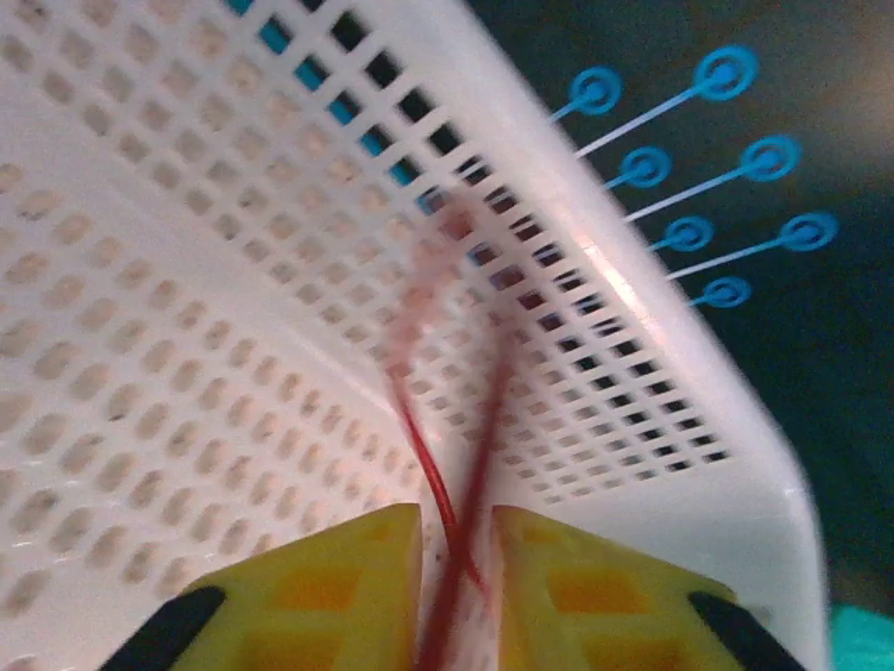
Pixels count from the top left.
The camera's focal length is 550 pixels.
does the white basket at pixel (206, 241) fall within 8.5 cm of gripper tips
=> No
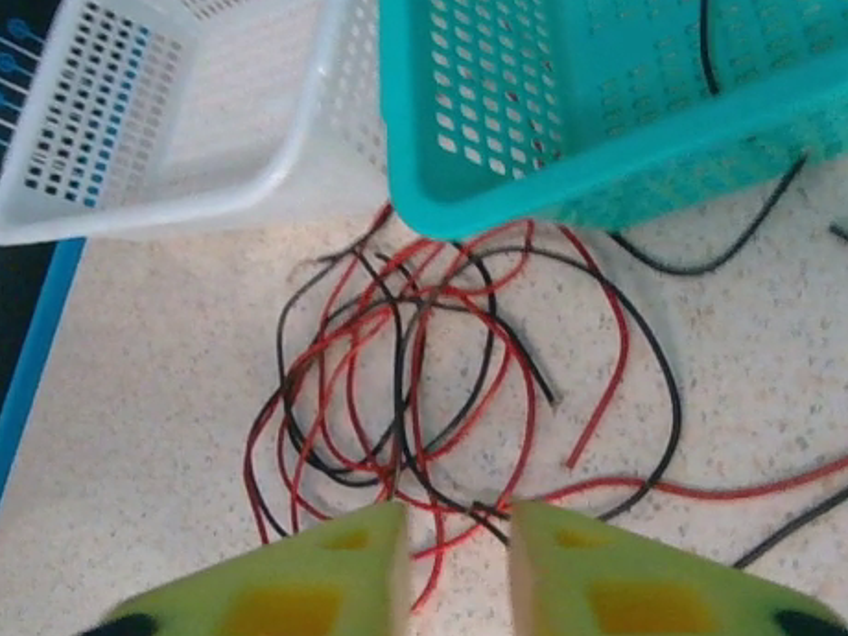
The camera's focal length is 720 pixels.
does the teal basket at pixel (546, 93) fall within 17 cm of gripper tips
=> No
